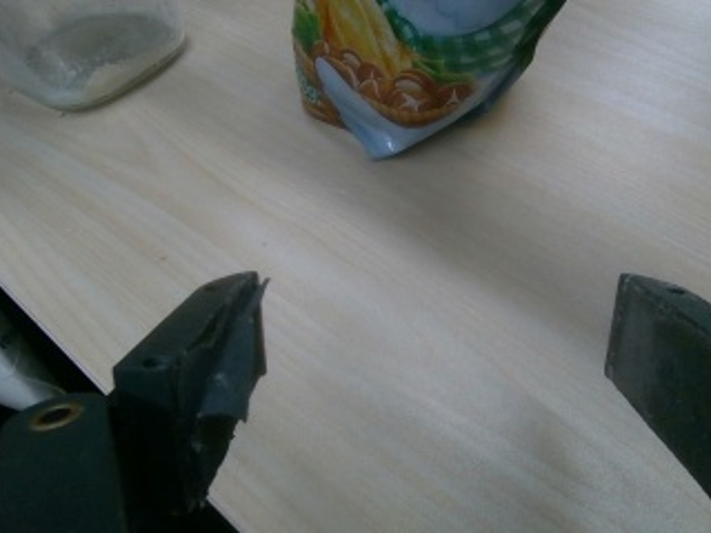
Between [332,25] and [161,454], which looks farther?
[332,25]

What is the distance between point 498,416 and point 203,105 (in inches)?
6.63

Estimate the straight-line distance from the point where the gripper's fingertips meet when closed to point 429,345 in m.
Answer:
0.033

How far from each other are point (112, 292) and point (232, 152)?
0.067m

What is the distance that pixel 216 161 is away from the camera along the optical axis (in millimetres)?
188

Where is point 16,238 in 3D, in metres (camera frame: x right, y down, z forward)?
(-0.119, -0.010, 0.178)

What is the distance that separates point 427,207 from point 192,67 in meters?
0.132

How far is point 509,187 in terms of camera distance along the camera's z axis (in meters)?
0.168

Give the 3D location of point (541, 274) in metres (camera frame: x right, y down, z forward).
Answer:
(0.059, 0.002, 0.149)

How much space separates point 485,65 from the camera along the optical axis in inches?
5.37

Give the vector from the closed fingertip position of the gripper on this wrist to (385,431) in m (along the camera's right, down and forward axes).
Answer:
(-0.009, 0.037, 0.016)

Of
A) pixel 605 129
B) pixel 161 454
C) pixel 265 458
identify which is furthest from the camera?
pixel 605 129

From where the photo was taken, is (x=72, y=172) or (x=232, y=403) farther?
(x=72, y=172)

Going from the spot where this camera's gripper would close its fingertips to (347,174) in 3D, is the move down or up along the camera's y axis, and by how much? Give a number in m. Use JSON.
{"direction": "up", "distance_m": 0.040}

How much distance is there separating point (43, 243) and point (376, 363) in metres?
0.125

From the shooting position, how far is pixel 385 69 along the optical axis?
14.6 cm

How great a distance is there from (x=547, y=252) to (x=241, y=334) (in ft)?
0.360

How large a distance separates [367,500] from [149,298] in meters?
0.092

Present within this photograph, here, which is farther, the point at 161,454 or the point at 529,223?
the point at 529,223

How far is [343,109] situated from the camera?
0.172m

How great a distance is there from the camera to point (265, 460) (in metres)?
0.127

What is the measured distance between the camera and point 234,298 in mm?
83

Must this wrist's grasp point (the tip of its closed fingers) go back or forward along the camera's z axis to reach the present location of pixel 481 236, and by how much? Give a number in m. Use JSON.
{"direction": "forward", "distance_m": 0.047}

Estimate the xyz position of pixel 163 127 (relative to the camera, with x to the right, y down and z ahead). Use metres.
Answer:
(-0.078, -0.057, 0.202)

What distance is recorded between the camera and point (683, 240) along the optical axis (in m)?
0.150

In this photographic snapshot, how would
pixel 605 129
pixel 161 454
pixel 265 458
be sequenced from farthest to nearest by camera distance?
pixel 605 129, pixel 265 458, pixel 161 454

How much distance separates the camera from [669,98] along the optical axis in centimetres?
18.5
